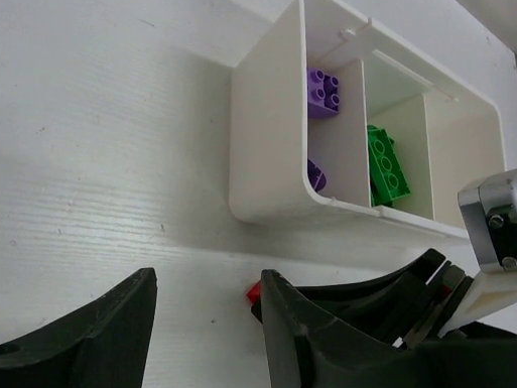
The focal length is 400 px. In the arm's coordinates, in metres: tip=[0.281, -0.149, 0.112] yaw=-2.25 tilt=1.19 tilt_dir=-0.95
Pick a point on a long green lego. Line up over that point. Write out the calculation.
Long green lego: at (389, 183)
Spot straight below the gripper: (120, 295)
Gap right in the image ≈ 0.208 m
Gap up in the image ≈ 0.096 m
Image right, in the arm's axes = (cos(yaw), sin(yaw)) = (cos(-2.25), sin(-2.25)) = (-0.628, -0.778)
Image up, in the arm's axes = (-sin(yaw), cos(yaw)) = (0.778, -0.628)
Move = gap right · image right + gap up · image up = 0.208 · (-0.628, -0.778) + 0.096 · (0.778, -0.628) = (-0.056, -0.222) m
Goal = tip + move = (0.281, -0.149) + (-0.056, -0.222) = (0.225, -0.371) m
Length of the move = √((-0.056)² + (-0.222)²) = 0.229 m
Lined up before the move (within 0.02 m)? 0.229 ≥ 0.02, so no
